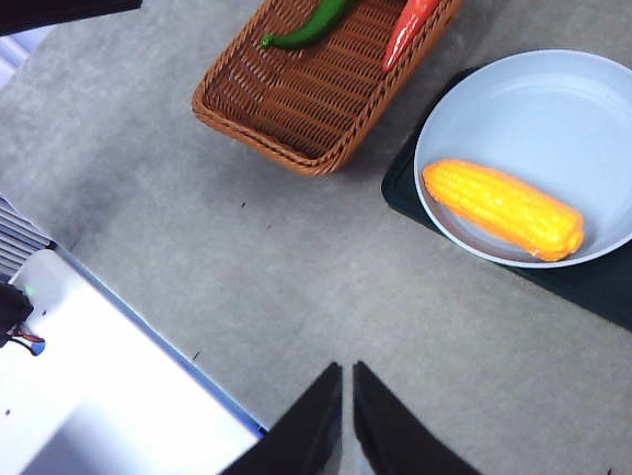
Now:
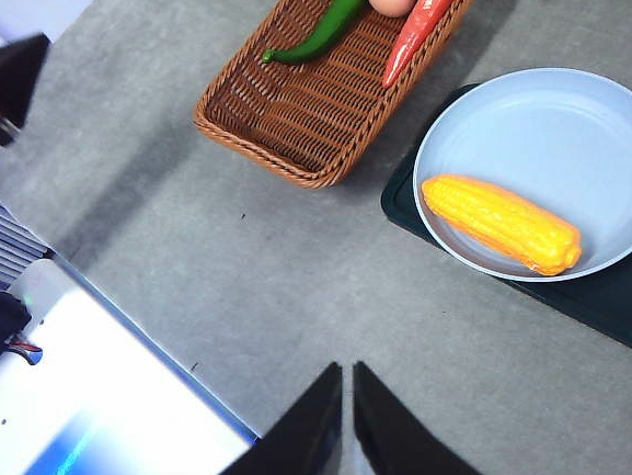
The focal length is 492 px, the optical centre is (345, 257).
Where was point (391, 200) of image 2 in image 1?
[392, 186]
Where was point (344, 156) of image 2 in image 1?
[344, 142]
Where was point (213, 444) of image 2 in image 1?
[215, 434]
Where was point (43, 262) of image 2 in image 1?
[44, 254]
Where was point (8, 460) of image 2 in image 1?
[13, 450]
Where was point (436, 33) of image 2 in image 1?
[436, 16]
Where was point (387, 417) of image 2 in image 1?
on the gripper
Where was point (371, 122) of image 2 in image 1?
[372, 107]
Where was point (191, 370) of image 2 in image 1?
[192, 359]
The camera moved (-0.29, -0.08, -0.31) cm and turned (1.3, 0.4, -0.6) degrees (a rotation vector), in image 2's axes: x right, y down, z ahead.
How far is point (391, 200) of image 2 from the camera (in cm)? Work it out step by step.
Same point in image 1: (392, 186)
Lens distortion: small
Corrected for the turn = (392, 186) rotated by (-1.3, -0.4, 0.6) degrees = (389, 198)
Shift in x = 389 - 391 = -2 px, too small to triangulate
Depth ≈ 46.8 cm
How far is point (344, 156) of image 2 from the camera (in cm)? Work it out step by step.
Same point in image 1: (344, 142)
Lens distortion: small
Corrected for the turn = (344, 142) rotated by (-1.3, -0.4, 0.6) degrees = (342, 154)
Shift in x = 342 - 344 = -2 px, too small to triangulate
Depth ≈ 42.8 cm
